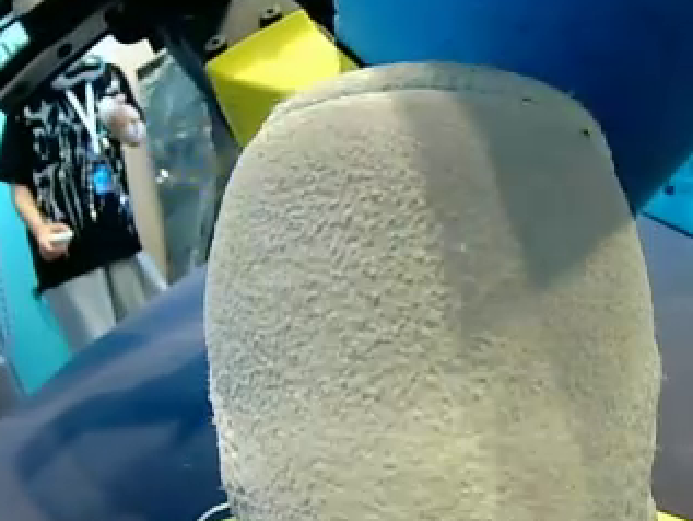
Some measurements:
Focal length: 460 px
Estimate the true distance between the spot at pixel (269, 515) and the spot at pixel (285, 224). 3.9 cm
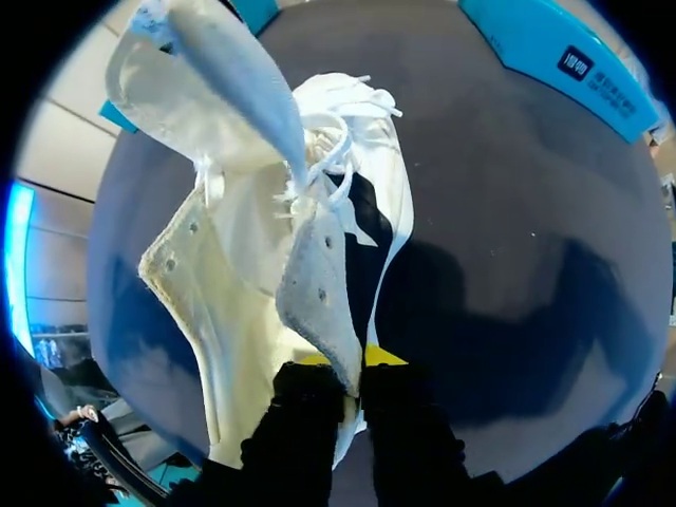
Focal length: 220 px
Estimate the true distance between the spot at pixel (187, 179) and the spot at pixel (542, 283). 39.0 cm
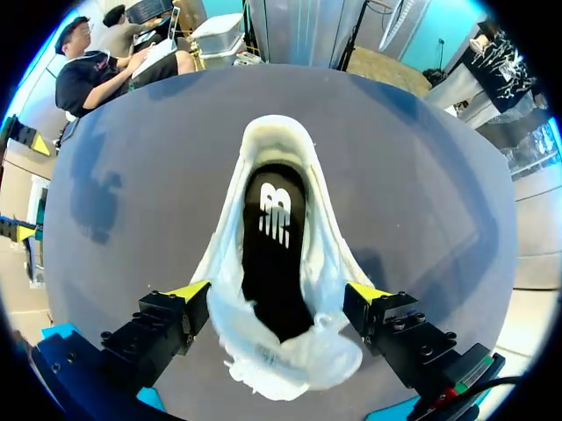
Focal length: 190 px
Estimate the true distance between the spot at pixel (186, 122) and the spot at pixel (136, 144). 11.0 cm
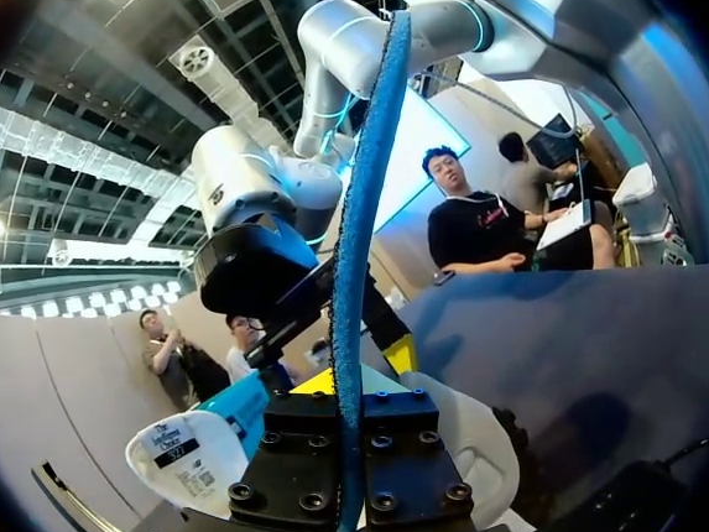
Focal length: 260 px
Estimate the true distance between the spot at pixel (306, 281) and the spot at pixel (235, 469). 15.0 cm
